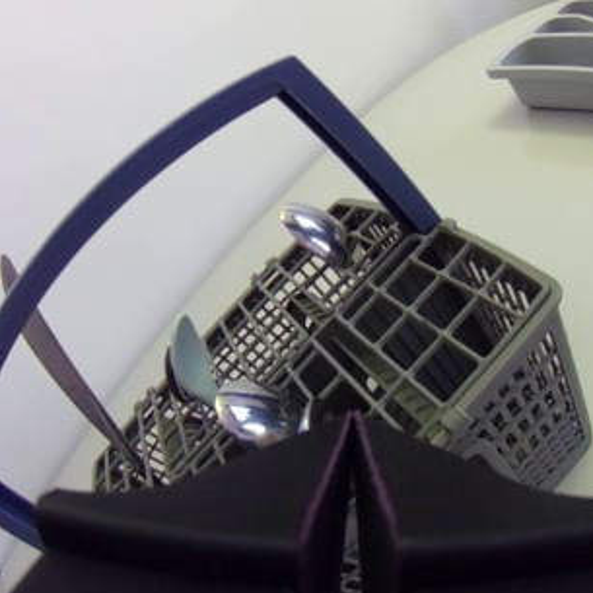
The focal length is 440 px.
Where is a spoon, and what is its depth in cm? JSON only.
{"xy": [321, 234], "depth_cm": 18.2}
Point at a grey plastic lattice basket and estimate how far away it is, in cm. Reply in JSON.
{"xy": [446, 300], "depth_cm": 15.0}
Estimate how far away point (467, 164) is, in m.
0.406
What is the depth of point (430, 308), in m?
0.149
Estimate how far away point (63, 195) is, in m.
0.467
